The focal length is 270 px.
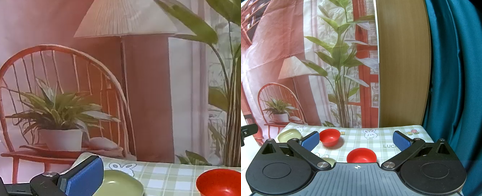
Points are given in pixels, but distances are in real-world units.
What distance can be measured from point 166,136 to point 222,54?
11.03 inches

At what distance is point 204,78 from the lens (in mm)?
636

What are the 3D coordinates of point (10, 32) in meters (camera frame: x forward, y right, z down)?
(0.686, -0.311, -0.174)

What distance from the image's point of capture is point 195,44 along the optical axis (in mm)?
606

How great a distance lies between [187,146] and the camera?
2.409 feet

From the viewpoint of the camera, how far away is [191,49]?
61.3cm

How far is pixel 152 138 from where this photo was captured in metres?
0.75

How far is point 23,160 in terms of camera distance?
0.88 m

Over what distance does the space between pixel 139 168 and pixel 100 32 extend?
0.37 metres

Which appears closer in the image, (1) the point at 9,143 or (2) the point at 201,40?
(2) the point at 201,40

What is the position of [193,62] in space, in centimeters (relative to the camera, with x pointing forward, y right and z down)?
(62.6, 17.4, -8.6)

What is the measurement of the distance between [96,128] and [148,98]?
18.9 centimetres

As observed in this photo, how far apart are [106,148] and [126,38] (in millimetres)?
345

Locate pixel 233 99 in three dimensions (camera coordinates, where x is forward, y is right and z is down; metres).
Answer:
(0.638, 0.286, 0.005)

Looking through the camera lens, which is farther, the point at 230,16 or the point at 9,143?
the point at 9,143

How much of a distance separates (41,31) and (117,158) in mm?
432

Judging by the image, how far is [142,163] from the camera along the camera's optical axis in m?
0.75

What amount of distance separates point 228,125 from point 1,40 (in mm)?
671

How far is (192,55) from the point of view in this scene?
2.030ft

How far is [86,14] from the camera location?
2.067ft
